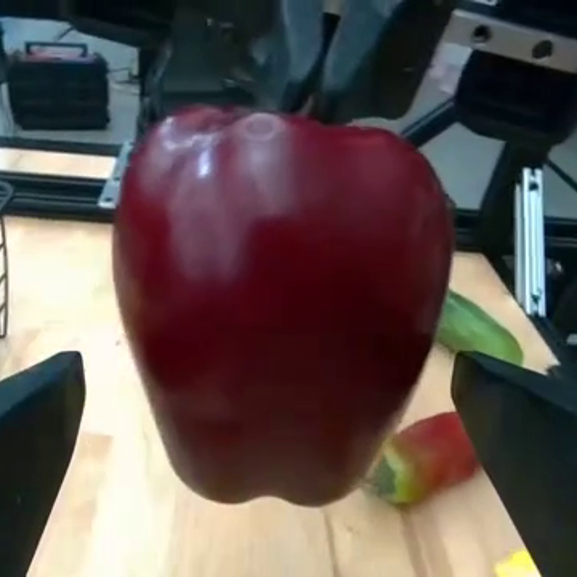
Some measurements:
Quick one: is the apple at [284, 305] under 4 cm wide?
No
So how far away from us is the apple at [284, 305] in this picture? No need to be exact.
About 8 cm
